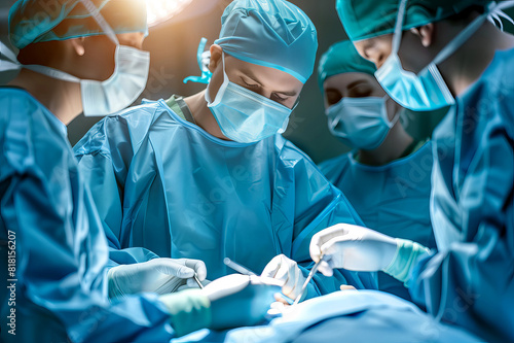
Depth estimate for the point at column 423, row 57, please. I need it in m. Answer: 1.09 m
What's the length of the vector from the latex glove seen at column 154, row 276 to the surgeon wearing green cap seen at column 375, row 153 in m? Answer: 0.74 m
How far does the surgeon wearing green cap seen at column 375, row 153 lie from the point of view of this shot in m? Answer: 1.78 m
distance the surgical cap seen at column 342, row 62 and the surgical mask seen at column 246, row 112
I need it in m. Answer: 0.44 m
